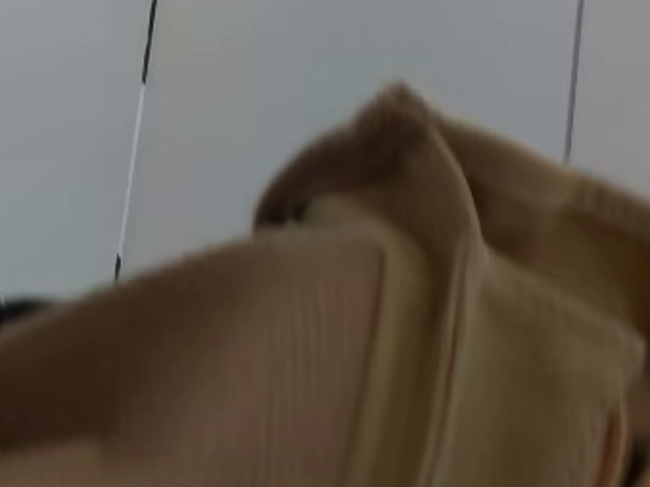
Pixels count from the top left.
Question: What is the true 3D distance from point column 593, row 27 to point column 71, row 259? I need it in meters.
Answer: 0.424 m

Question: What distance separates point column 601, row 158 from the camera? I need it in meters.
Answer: 0.646 m

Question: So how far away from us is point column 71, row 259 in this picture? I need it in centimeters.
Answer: 87.6 cm

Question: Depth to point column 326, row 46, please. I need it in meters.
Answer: 0.799 m

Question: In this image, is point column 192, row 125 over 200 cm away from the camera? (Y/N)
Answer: N

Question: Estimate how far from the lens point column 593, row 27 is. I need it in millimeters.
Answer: 667 mm

